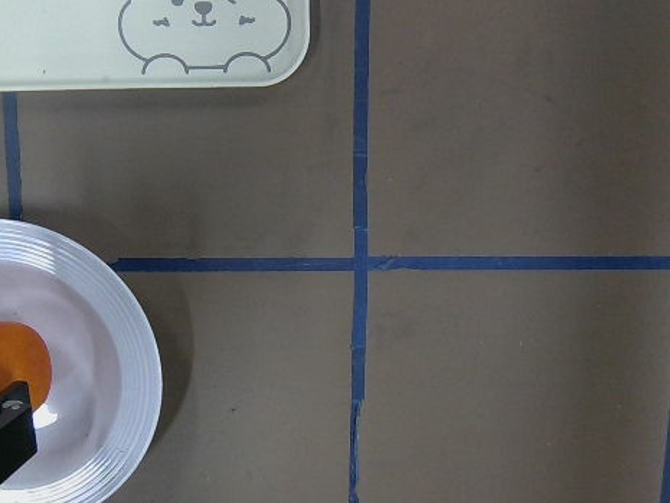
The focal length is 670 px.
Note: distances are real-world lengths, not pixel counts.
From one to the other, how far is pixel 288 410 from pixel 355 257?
0.409 feet

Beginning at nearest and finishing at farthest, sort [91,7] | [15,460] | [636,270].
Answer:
1. [15,460]
2. [91,7]
3. [636,270]

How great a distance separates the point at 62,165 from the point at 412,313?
0.886 ft

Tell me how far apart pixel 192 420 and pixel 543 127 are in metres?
0.329

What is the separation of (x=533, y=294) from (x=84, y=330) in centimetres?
32.5

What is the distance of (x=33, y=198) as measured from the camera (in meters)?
0.465

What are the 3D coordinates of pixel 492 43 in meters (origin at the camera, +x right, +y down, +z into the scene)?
(0.107, -0.141, 0.464)

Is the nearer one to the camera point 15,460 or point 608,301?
point 15,460

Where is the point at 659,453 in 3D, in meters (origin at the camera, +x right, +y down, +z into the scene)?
(0.245, 0.153, 0.506)

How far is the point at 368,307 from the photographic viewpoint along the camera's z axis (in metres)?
0.484

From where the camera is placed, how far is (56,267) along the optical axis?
0.445 meters

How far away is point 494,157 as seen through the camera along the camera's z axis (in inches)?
18.65

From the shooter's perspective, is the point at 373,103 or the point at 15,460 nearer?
the point at 15,460

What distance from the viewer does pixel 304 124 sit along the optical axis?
0.466 m

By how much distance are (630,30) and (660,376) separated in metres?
0.248

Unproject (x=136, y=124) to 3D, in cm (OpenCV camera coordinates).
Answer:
(-13.8, -8.8, 46.1)

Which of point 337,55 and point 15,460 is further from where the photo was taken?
point 337,55

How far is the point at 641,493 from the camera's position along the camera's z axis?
0.510 meters

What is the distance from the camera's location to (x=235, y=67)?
456mm

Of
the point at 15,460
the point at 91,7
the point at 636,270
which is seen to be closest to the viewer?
the point at 15,460

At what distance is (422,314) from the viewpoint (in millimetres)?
486

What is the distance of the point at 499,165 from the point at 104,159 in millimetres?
277

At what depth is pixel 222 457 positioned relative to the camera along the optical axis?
0.494 m
